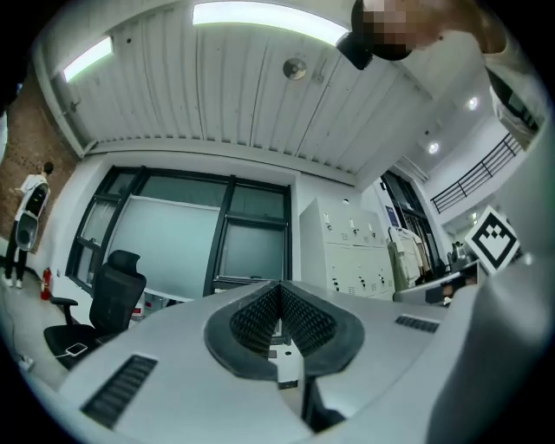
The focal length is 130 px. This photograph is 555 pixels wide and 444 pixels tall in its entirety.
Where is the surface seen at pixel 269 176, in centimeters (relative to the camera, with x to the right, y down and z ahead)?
(-13.3, -66.9, 194.7)

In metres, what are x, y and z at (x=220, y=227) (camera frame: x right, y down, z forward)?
(-0.684, 0.092, 1.490)

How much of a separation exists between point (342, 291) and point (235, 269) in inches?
45.00

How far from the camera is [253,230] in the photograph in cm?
170.7

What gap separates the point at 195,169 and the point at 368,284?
8.516 feet

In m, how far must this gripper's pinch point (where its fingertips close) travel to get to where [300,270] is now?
1.236

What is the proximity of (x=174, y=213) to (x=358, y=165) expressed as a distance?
9.818 feet

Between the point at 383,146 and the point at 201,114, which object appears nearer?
the point at 201,114

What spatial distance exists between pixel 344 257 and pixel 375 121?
1.865 metres

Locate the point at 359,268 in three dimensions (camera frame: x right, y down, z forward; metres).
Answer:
(0.677, 0.404, 0.951)

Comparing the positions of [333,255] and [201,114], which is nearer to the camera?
[333,255]

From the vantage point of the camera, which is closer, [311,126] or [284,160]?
[311,126]

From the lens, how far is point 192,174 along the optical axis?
1799 millimetres

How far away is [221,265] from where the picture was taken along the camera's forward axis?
1397 millimetres

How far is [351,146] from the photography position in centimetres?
171.6

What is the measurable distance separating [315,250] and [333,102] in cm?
170.1

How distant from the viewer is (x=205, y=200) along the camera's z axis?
1.758 m

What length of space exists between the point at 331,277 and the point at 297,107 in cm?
182.8

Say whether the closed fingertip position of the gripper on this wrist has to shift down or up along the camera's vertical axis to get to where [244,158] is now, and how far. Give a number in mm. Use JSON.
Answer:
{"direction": "up", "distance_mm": 931}

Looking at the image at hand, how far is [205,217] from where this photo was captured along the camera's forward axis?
1592 millimetres

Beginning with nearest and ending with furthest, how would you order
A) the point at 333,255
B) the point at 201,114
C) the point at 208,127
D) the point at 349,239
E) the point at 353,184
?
1. the point at 333,255
2. the point at 349,239
3. the point at 201,114
4. the point at 208,127
5. the point at 353,184

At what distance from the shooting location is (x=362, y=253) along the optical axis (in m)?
1.028

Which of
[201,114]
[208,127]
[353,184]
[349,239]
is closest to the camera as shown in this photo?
[349,239]

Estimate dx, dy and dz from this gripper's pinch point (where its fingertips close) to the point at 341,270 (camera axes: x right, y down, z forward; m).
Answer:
(0.469, 0.326, 0.787)

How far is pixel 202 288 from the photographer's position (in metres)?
1.232

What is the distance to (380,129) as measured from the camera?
1.366 m

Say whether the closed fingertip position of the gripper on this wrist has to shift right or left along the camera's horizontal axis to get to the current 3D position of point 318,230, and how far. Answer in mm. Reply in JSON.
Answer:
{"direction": "right", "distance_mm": 328}
